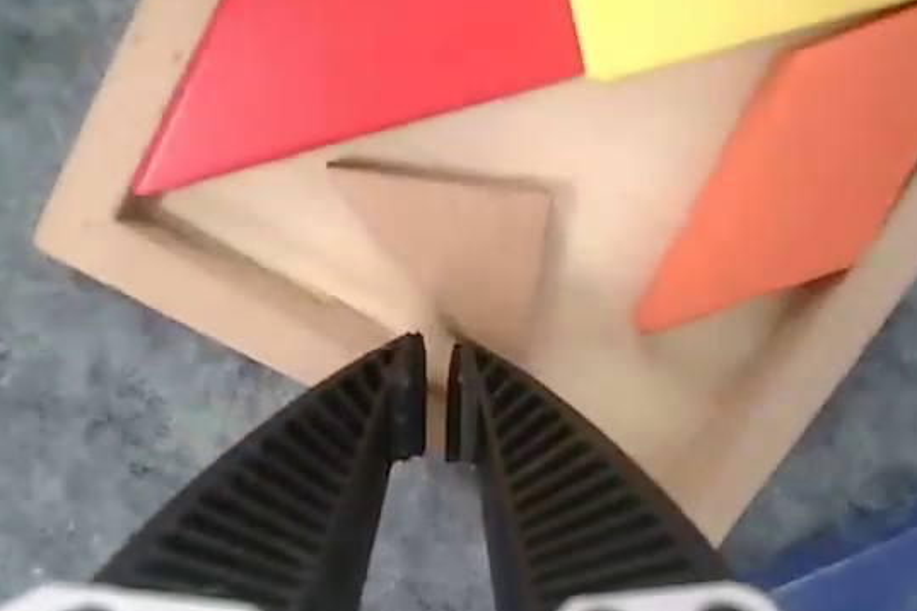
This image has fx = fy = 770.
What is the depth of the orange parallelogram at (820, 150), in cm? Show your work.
Physical size ≈ 2.6 cm
Edges: (749, 108), (897, 196)
Size in the image = sqrt((897 - 749)^2 + (196 - 108)^2) = 172 px
Distance from the camera = focal length * physical size / size in the image = 770 * 2.6 / 172 = 11.6 cm
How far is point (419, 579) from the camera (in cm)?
13.5
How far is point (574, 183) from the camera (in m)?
0.12
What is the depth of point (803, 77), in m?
0.11
